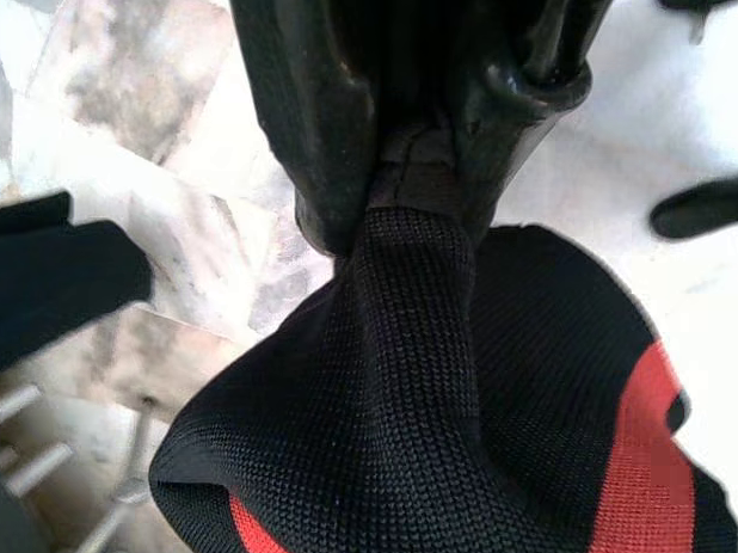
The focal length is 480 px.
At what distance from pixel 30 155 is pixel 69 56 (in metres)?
0.233

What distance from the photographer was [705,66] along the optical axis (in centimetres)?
60.8

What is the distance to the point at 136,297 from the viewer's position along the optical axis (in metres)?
0.785

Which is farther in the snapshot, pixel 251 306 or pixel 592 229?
pixel 251 306

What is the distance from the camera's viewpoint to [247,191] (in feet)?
2.784

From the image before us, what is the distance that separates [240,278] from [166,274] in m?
0.170

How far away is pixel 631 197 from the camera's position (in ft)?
2.183

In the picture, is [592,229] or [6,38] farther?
[6,38]

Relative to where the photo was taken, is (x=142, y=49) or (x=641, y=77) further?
(x=142, y=49)

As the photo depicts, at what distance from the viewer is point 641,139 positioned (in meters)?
0.639

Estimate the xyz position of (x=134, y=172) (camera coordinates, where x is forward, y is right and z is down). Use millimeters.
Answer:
(904, -449, -199)

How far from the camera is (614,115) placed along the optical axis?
0.637m

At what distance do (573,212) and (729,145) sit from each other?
7.96 inches

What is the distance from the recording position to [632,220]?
675 millimetres

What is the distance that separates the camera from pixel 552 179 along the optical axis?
69.3 centimetres

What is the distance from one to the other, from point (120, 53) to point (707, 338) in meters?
1.074

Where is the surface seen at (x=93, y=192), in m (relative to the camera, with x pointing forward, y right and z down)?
(0.948, -0.554, -0.168)

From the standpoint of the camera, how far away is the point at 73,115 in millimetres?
907

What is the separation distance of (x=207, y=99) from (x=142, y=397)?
68.7cm

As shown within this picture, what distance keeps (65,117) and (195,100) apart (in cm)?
30.0

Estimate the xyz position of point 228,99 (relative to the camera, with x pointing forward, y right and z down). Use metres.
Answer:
(0.808, -0.239, -0.300)
